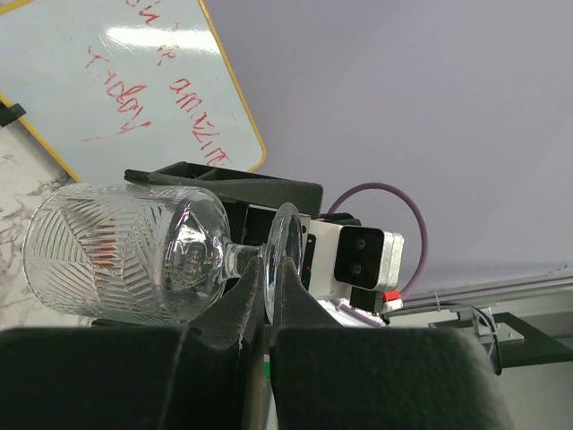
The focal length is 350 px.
Q1. The whiteboard located at column 124, row 84 sits on which side of the fingers, left or right?
A1. left

Q2. At what distance from the camera does the whiteboard located at column 124, row 84 appear? Report lengths in meters.
A2. 0.468

